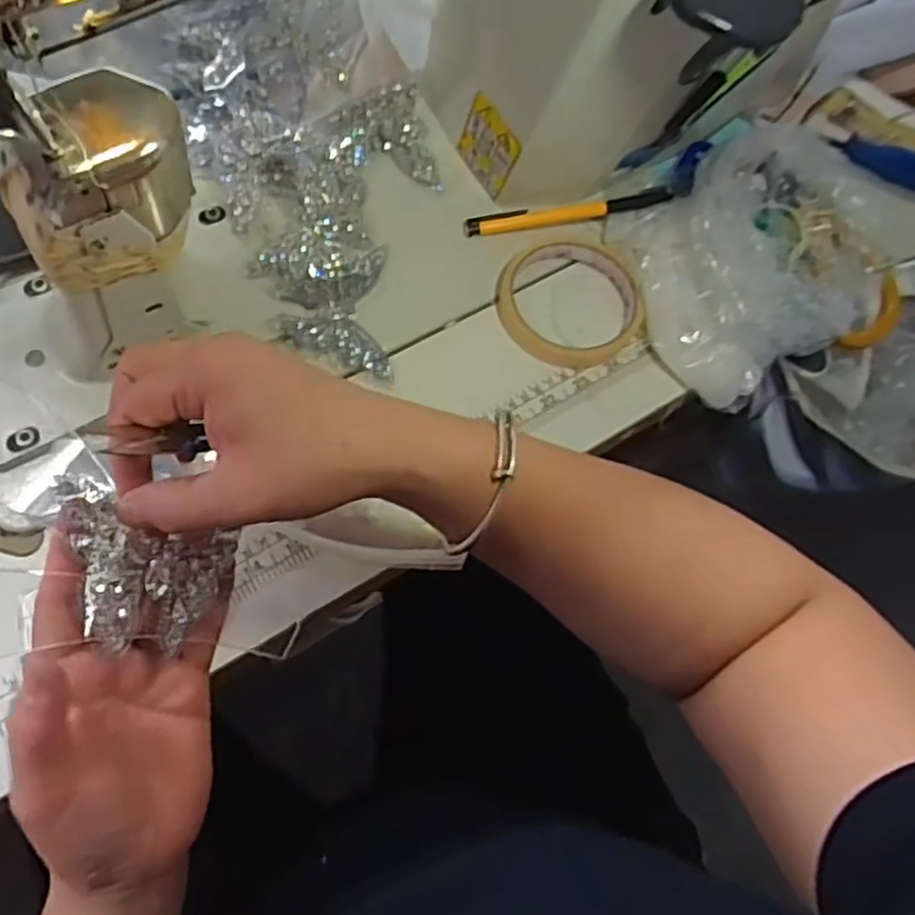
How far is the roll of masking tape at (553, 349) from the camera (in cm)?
48.9
